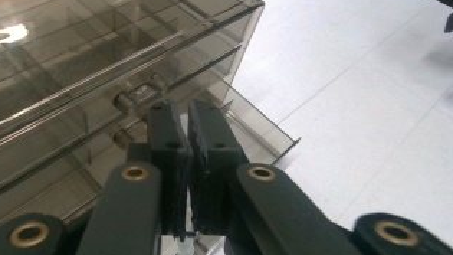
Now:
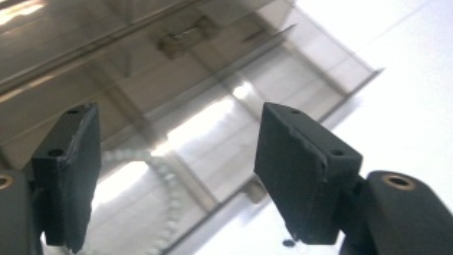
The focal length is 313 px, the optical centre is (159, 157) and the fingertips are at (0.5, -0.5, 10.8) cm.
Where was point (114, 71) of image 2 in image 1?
[82, 159]
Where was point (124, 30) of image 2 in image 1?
[86, 135]
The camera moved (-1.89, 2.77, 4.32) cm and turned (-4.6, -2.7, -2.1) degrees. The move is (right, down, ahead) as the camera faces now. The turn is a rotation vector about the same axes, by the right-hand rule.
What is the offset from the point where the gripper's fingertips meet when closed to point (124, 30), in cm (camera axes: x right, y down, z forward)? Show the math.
Same point in image 1: (86, 135)
Lens distortion: small
Corrected for the turn = (86, 135) rotated by (4.6, 2.7, 2.1) degrees = (102, 107)
Shift in y = 107 - 30 = 77 px
Pixels from centre = 107 - 157 = -50 px
Depth = (focal length · move down - pixels from centre · move ahead) / shift = (313 · 2.77 - (-50) · 4.32) / 77 = (867.01 - (-216)) / 77 = 1083.01 / 77 = 14.1 cm
Right of the camera = (x - centre x) · depth / focal length = (124 - 159) · 14.1 / 313 = -1.6 cm
Down from the camera = (y - centre y) · depth / focal length = (30 - 157) · 14.1 / 313 = -5.7 cm
Offset = (right, down, depth) - fingertips = (-1.6, -5.7, 14.1) - (0.5, -0.5, 10.8) = (-2.1, -5.2, 3.3) cm
If I closed now, would that point be between the fingertips? no
